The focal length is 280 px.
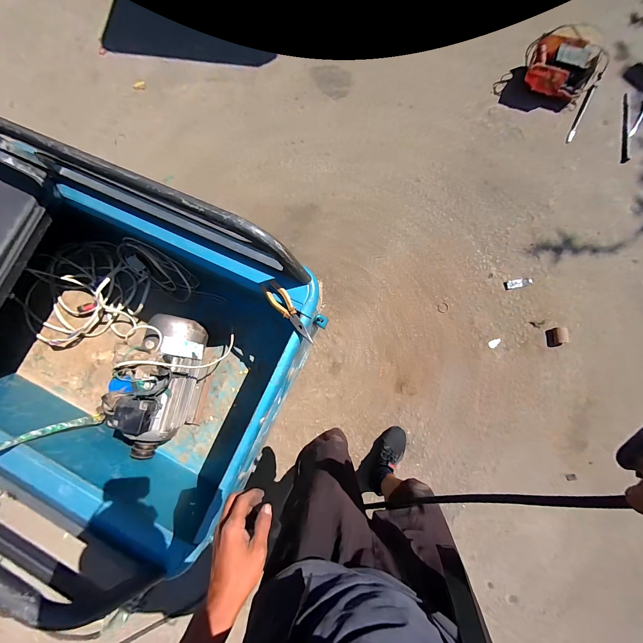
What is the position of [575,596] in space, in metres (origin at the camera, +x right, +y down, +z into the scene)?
(0.864, 0.936, 0.951)

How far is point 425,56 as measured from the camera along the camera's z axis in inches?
49.32

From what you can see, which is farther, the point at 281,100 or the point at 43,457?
the point at 281,100

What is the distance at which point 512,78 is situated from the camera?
1.155 metres

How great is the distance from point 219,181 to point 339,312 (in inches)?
33.77

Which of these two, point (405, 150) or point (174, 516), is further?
point (405, 150)

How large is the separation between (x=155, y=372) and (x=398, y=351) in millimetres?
888

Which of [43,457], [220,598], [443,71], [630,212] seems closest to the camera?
[220,598]

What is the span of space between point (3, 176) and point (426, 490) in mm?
1366

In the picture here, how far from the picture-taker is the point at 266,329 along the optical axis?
0.914 meters

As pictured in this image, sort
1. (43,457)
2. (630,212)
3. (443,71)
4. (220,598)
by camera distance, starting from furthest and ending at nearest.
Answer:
(443,71)
(630,212)
(43,457)
(220,598)

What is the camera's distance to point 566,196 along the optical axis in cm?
106.9

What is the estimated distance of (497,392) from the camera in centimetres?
110.1

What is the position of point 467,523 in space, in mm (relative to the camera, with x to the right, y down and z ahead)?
(551, 765, 1055)

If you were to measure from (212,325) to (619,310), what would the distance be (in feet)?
4.637

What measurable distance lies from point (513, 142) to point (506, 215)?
1.010 feet

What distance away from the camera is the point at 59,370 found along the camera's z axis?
36.73 inches

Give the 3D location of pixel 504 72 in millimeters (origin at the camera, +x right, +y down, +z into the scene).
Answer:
(762, -1035, 1162)

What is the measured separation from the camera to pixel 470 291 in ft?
3.829

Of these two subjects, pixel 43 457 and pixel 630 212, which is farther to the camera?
pixel 630 212

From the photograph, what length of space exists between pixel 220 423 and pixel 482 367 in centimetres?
100.7

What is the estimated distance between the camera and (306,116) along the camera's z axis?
129.3 cm

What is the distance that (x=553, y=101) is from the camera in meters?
1.094
